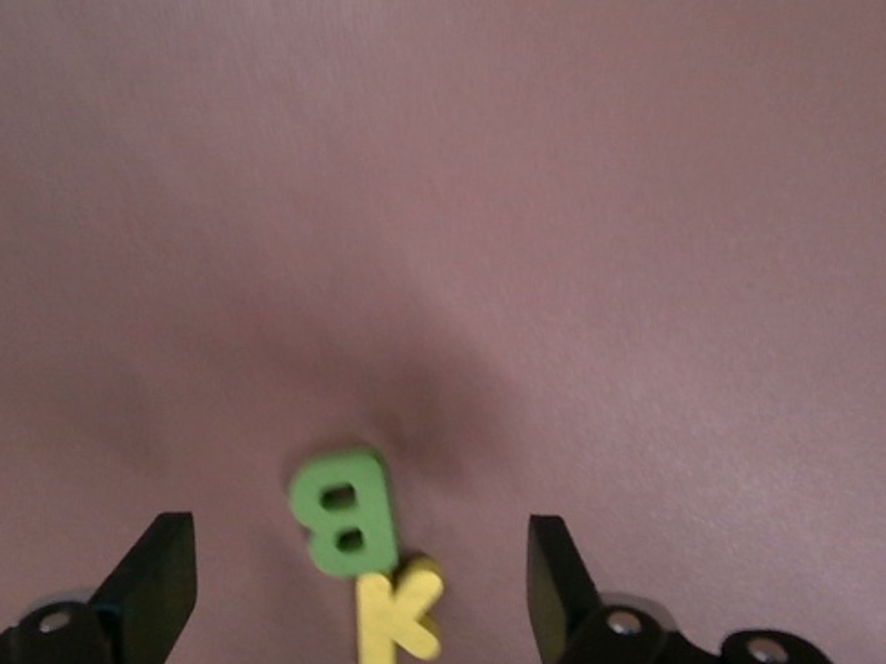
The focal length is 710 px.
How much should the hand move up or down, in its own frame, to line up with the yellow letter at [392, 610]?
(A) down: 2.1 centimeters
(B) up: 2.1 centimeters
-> A
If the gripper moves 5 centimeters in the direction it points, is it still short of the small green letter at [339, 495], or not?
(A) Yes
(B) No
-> B
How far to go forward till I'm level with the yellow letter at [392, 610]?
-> 1.7 centimeters.
